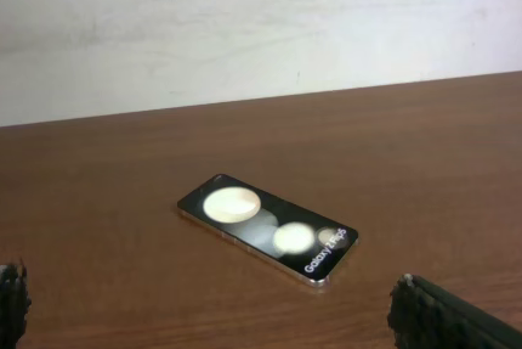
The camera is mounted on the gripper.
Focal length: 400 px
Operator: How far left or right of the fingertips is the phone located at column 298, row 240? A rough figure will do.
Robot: 69 mm right.
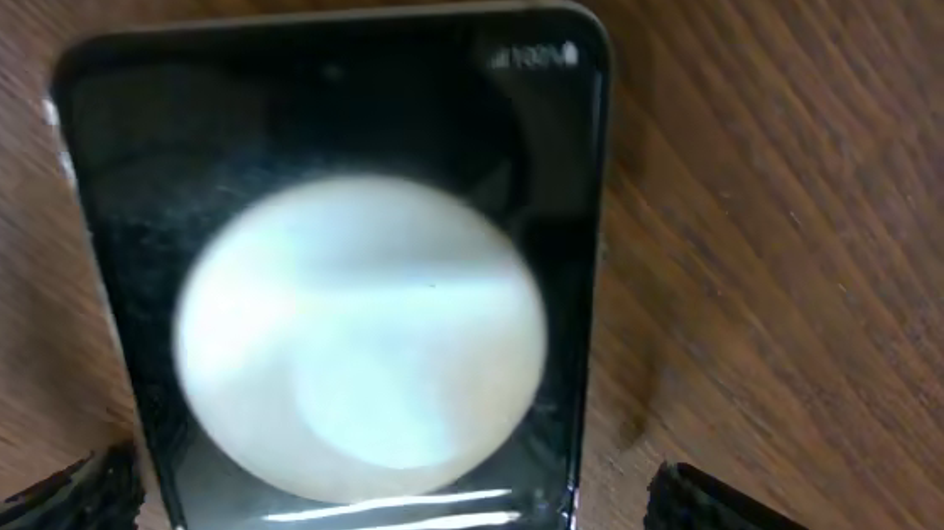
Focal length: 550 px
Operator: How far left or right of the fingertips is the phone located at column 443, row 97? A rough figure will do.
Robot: 6 mm right.
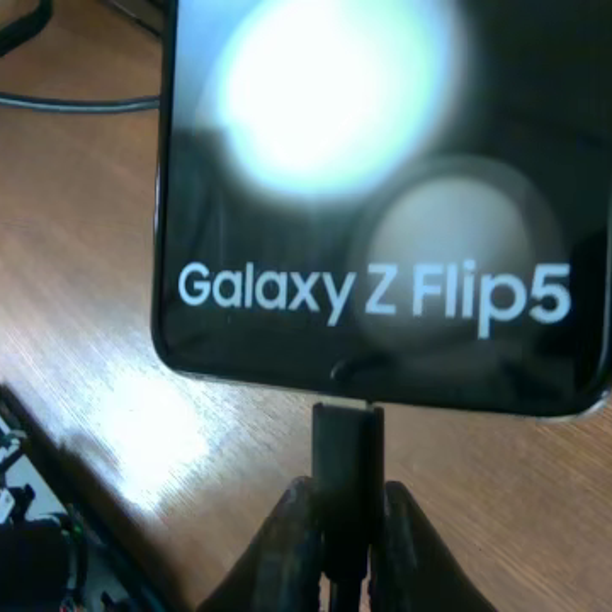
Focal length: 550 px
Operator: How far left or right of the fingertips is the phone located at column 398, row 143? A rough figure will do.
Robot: 6 mm right.
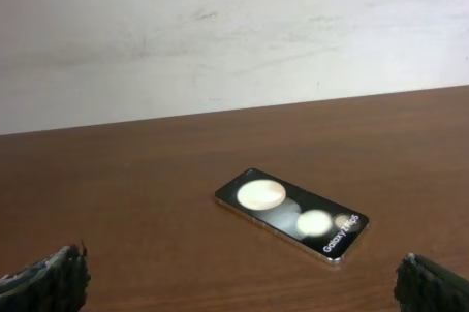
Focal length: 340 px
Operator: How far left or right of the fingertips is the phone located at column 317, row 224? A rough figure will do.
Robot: 69 mm right.
